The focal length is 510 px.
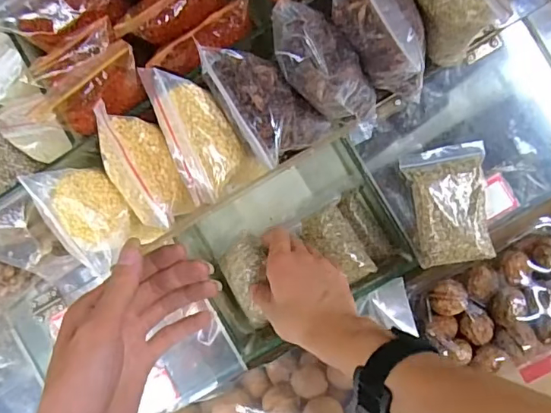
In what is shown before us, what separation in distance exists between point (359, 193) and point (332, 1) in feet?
0.776

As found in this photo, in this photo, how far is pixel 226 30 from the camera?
40.7cm

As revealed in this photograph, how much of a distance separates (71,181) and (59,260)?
3.93 inches

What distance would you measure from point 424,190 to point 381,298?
0.392 ft

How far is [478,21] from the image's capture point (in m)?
0.384

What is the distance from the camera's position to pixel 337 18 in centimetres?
41.2

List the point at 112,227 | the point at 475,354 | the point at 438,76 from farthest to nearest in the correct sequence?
the point at 438,76 → the point at 475,354 → the point at 112,227

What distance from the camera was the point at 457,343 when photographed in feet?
1.611

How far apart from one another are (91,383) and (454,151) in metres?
0.361

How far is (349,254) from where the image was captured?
1.758 ft

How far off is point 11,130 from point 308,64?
0.281 metres

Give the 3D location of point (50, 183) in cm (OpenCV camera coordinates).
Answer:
(-19.1, -2.0, 43.0)

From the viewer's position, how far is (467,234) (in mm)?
458

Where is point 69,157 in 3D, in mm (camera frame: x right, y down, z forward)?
(-177, -42, 436)

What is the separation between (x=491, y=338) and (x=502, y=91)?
0.275m

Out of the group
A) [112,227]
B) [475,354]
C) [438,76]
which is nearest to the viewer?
[112,227]

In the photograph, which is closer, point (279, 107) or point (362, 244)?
point (279, 107)

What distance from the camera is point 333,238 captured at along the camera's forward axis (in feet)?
1.768

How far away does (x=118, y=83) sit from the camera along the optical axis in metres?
0.411

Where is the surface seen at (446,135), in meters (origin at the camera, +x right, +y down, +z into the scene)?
(0.193, -0.080, 0.572)

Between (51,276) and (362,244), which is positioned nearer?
(51,276)

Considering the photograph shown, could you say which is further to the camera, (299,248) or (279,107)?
(299,248)

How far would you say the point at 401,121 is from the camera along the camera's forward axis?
22.35 inches
